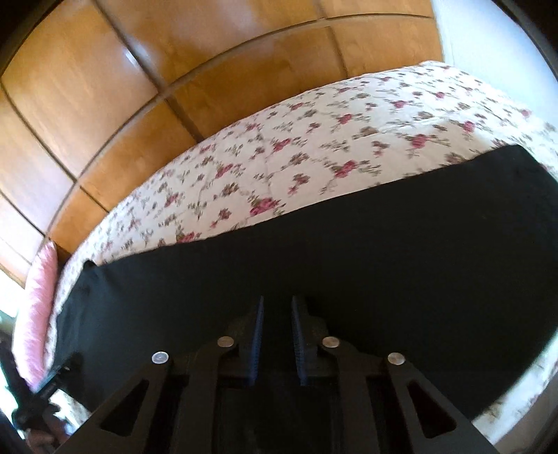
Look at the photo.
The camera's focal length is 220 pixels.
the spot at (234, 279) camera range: 15.9 centimeters
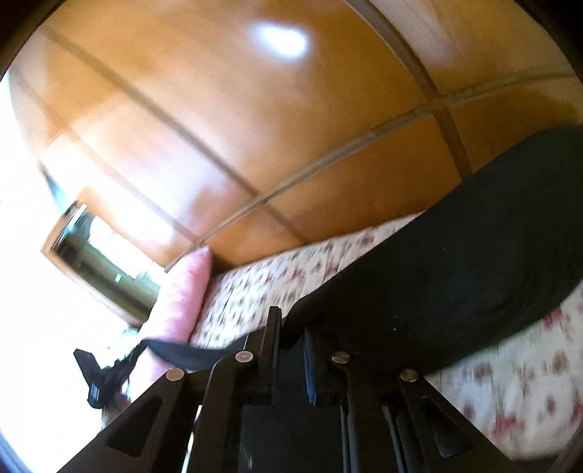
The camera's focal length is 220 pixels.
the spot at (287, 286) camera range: 41.7 centimeters
